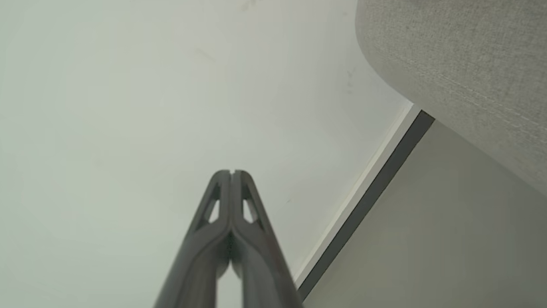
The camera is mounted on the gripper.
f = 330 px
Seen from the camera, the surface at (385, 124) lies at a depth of 682 mm.
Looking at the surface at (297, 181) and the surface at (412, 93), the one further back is the surface at (297, 181).
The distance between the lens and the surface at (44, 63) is 506 mm.
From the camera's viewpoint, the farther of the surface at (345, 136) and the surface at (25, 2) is the surface at (345, 136).
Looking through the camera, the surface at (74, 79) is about 529 mm away.
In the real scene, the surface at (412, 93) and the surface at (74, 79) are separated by 521 mm, point to point.
